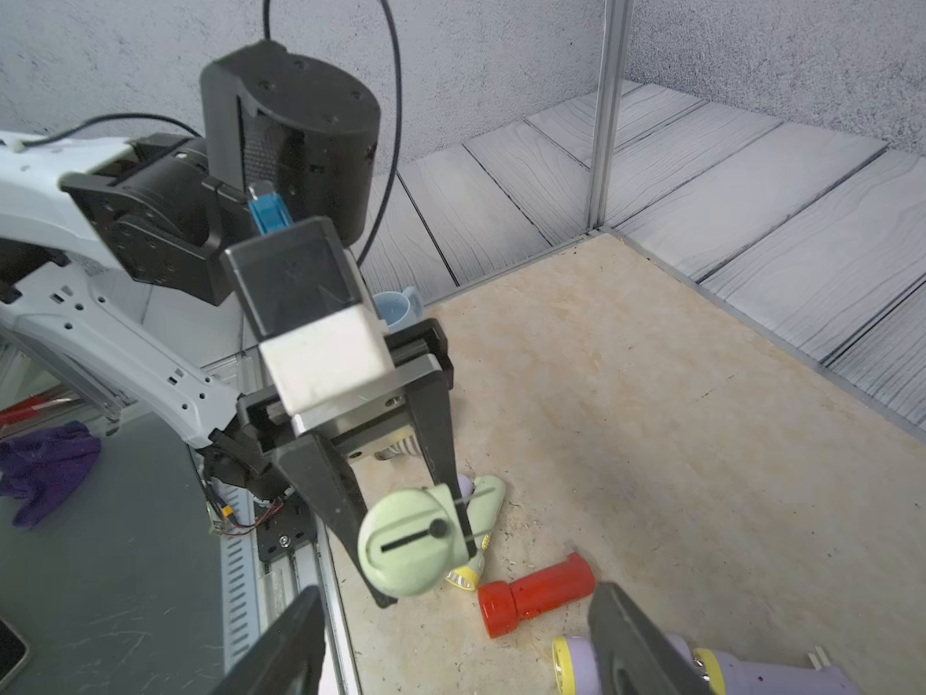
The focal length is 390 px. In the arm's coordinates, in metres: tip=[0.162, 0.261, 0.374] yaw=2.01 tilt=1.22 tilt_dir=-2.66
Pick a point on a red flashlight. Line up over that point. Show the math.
Red flashlight: pixel (513, 602)
Going straight down, the gripper lands: below the picture
Gap right in the picture ≈ 0.006 m
Gap up in the picture ≈ 0.082 m
Picture right, in the arm's axes = (cos(yaw), sin(yaw)) = (cos(2.01), sin(2.01)) = (-0.425, 0.905)
Picture up, in the arm's axes = (-sin(yaw), cos(yaw)) = (-0.905, -0.425)
Move = gap right * picture right + gap up * picture up = 0.006 * (-0.425, 0.905) + 0.082 * (-0.905, -0.425) = (-0.077, -0.029) m
Target = tip + move = (0.162, 0.261) + (-0.077, -0.029) = (0.085, 0.232) m
Distance to move = sqrt((-0.077)^2 + (-0.029)^2) = 0.082 m
Already lined up (within 0.02 m)? 0.082 >= 0.02, so no
